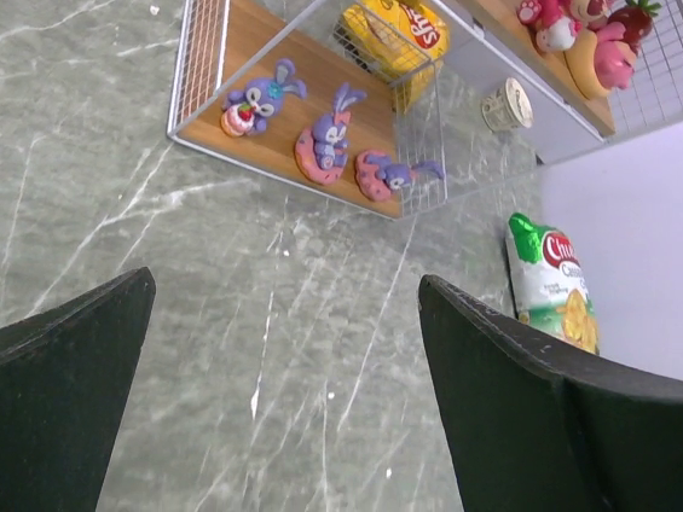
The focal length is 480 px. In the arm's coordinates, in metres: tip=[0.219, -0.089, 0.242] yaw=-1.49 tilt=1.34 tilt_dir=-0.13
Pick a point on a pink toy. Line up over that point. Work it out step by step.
Pink toy: pixel (559, 13)
Going straight down, the gripper lands at: (59, 347)
Offset right in the image ≈ 0.187 m
Offset up in the image ≈ 0.207 m
Image right, in the arm's axes = (cos(yaw), sin(yaw)) = (cos(-1.49), sin(-1.49)) = (0.081, -0.997)
Image up, in the arm's axes = (-sin(yaw), cos(yaw)) = (0.997, 0.081)
Move = offset right * image right + offset up * image up = 0.187 * (0.081, -0.997) + 0.207 * (0.997, 0.081) = (0.222, -0.170) m
Goal = tip + move = (0.219, -0.089) + (0.222, -0.170) = (0.441, -0.259) m
Length of the move = sqrt(0.222^2 + (-0.170)^2) = 0.280 m
Lined up to begin with (within 0.02 m)? 0.280 >= 0.02, so no
